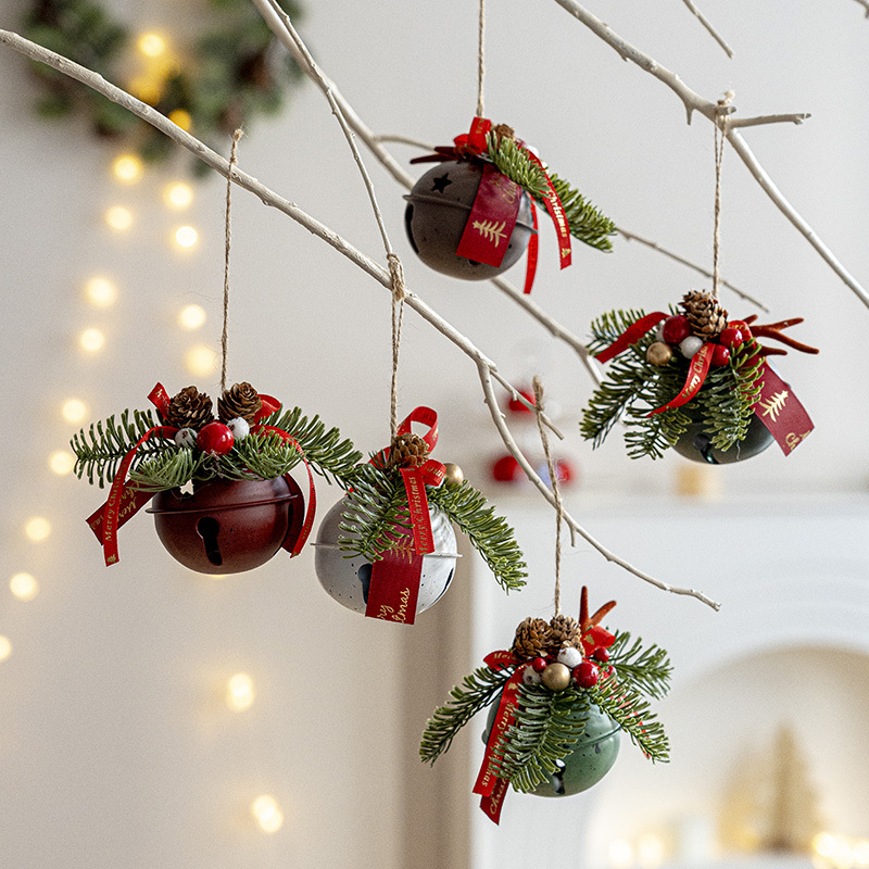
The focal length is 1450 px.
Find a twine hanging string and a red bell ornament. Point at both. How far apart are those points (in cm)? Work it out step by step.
Twine hanging string: at (227, 247), depth ≈ 65.0 cm
Red bell ornament: at (229, 523), depth ≈ 63.1 cm
Gap across the image ≈ 12.2 cm
Depth gap = 65.0 − 63.1 = 1.9 cm
Total distance = √(gap across the image² + depth gap²) = √(12.2² + 1.9²) = 12.3 cm
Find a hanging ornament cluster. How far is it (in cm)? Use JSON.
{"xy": [216, 474], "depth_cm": 62.9}
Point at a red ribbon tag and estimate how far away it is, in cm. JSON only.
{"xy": [118, 495], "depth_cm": 62.1}
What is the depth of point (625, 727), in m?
0.640
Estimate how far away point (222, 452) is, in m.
0.623
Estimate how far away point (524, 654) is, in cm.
65.5
